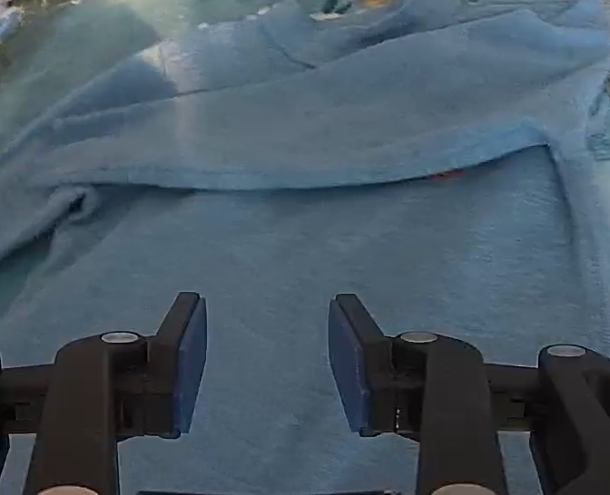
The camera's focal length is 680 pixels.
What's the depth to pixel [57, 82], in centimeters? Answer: 54 cm
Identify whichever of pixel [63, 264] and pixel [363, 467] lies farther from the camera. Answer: pixel [63, 264]
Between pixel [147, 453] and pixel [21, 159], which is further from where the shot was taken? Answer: pixel [21, 159]
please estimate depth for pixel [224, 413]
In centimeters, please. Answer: 28 cm
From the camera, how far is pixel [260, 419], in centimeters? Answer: 27 cm
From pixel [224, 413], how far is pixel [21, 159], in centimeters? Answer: 28 cm
